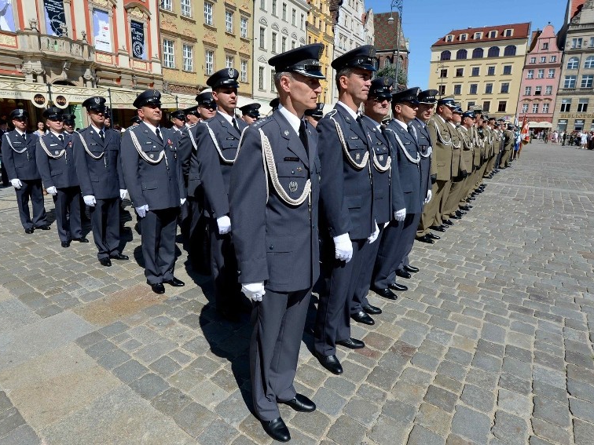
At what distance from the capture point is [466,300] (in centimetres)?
453

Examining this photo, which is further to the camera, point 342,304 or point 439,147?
point 439,147

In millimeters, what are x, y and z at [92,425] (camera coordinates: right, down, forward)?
(-1384, 1378, 2498)

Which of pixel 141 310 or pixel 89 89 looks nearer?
pixel 141 310

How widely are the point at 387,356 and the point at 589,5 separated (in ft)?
235

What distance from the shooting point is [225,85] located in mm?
3884

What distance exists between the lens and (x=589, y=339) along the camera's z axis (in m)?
3.74

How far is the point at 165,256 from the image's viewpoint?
4.68 metres

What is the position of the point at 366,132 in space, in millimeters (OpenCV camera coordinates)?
(604, -782, 3177)

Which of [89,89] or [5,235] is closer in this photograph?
[5,235]

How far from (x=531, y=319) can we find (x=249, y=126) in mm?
3873

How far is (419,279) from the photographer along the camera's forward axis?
5128 millimetres

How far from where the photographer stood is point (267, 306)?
91.5 inches

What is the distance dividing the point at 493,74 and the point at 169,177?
236ft

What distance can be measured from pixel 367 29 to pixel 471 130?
52355 mm

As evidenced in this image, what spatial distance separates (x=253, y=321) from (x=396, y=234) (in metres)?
2.54

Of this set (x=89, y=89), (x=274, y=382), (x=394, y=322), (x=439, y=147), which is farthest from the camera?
(x=89, y=89)

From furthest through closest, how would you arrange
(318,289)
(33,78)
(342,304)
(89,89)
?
(33,78) > (89,89) > (318,289) > (342,304)

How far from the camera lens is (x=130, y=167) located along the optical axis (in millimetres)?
4315

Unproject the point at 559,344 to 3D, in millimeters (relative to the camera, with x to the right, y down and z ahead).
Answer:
(2611, 1213, 3642)

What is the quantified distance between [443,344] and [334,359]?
3.89ft

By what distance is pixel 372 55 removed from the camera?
2.97 m

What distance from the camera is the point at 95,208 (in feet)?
17.9
